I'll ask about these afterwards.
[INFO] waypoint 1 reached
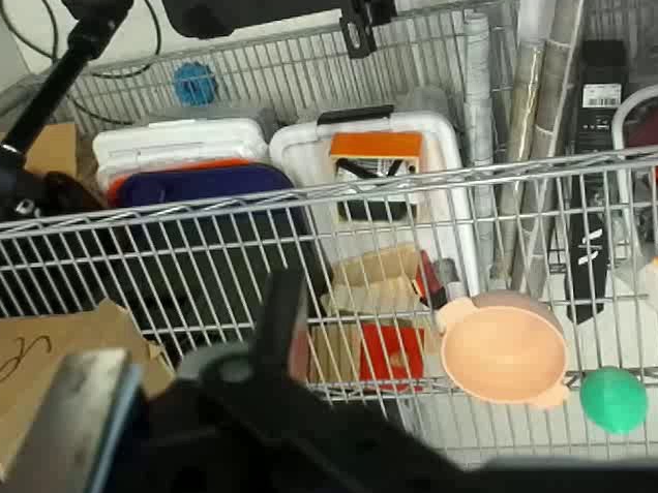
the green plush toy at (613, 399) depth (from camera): 0.74 m
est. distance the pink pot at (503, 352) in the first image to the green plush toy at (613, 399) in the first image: 0.13 m
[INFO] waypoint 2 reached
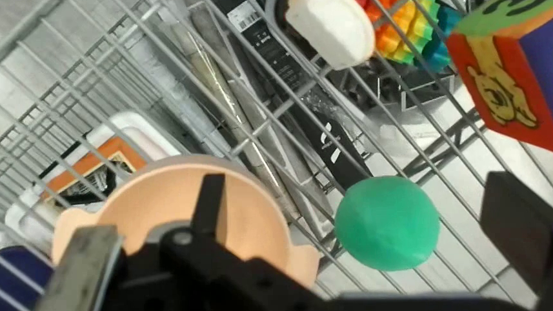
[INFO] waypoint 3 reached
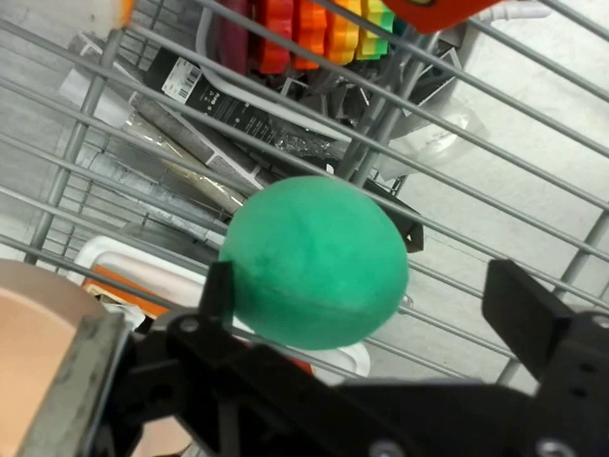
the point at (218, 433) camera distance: 0.10 m
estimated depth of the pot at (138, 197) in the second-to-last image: 0.27 m
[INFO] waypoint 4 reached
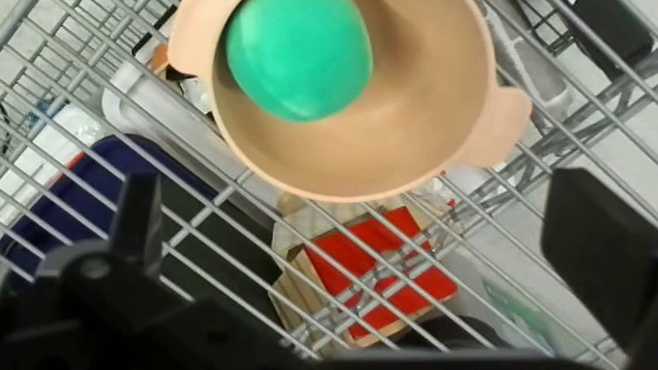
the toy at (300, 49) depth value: 0.27 m
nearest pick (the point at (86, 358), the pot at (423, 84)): The point at (86, 358)
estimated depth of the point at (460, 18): 0.28 m
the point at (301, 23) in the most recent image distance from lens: 0.27 m
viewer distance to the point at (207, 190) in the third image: 0.76 m
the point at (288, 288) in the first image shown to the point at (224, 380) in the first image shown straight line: 0.04 m
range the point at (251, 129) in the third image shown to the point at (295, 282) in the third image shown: 0.51 m
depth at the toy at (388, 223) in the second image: 0.31 m
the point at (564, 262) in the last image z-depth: 0.17 m
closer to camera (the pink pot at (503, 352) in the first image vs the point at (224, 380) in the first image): The point at (224, 380) in the first image
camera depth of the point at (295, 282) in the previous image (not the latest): 0.16 m
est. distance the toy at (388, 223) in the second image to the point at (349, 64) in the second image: 0.11 m
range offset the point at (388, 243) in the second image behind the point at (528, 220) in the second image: 0.17 m
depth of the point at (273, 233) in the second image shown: 0.28 m
